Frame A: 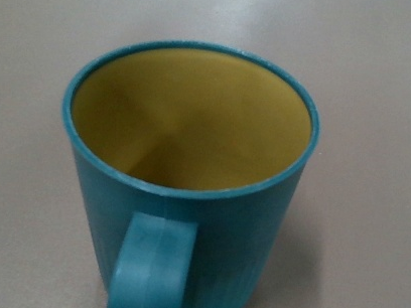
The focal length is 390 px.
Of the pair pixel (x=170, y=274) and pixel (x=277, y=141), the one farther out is pixel (x=277, y=141).
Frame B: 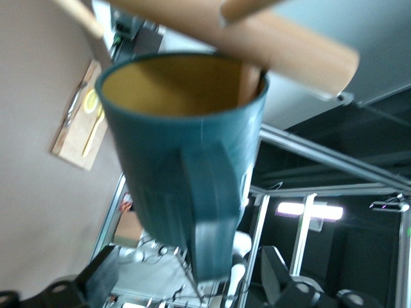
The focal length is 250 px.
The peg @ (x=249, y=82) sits 125 mm from the camera.
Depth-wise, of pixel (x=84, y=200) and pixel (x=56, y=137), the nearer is pixel (x=56, y=137).
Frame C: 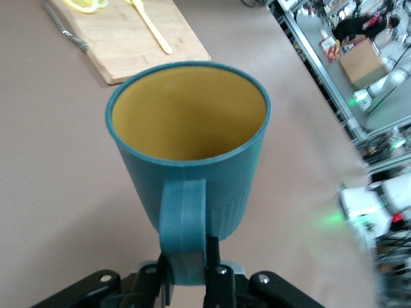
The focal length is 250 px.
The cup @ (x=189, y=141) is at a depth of 174 mm.
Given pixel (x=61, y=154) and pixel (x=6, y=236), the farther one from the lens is pixel (x=61, y=154).
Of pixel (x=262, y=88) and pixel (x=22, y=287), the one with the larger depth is pixel (x=22, y=287).
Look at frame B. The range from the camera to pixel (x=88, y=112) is 620 mm.
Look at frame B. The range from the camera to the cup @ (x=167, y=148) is 108 mm.
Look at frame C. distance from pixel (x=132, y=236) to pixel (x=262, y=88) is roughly 261 mm
